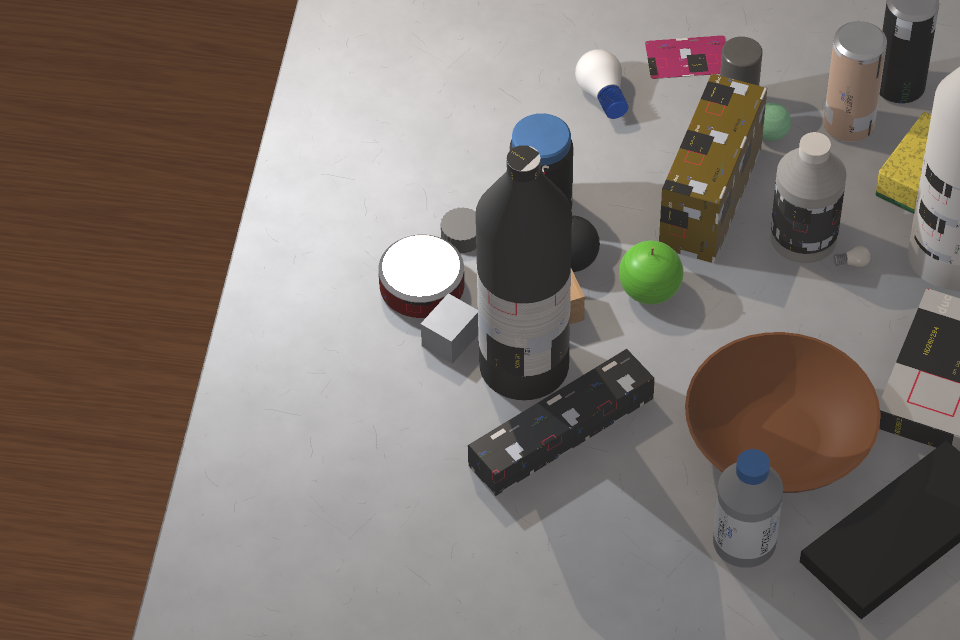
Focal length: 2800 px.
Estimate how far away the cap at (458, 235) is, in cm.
300.0
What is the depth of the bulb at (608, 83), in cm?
301.5
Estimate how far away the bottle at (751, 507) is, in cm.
258.1
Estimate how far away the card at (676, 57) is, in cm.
299.2
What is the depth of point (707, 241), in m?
2.786
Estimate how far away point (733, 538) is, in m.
2.562
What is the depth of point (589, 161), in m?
2.893
